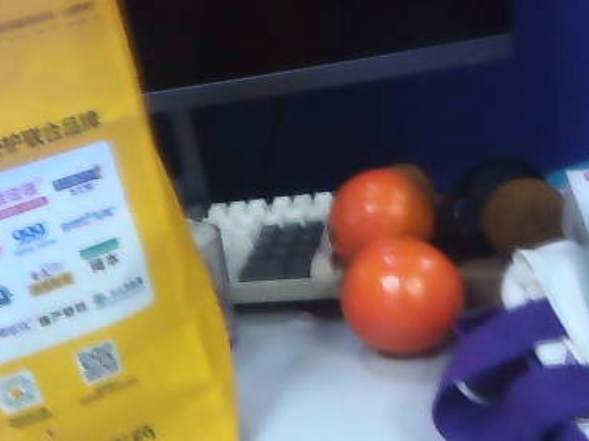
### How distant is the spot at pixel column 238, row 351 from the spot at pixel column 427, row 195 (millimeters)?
177 millimeters.

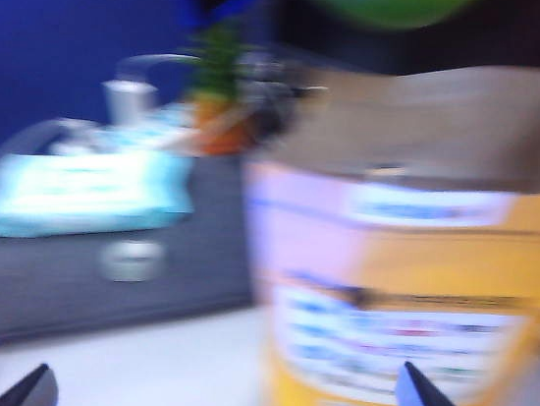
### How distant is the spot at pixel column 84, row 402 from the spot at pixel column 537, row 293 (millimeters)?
197 millimeters.

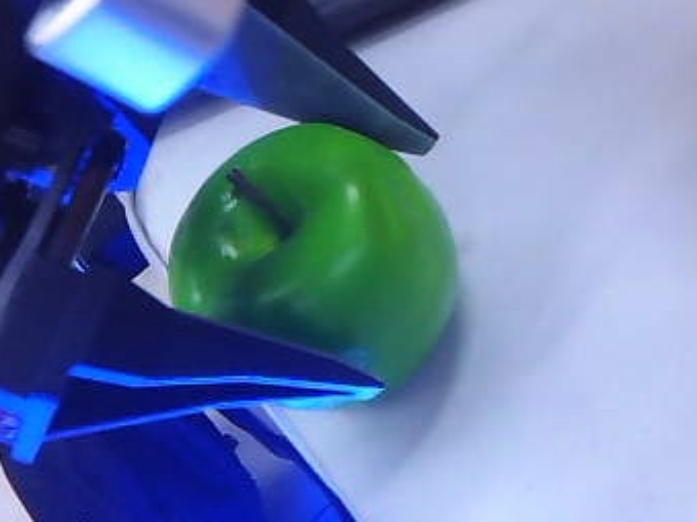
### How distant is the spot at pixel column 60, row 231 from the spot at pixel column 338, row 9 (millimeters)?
208 millimeters.

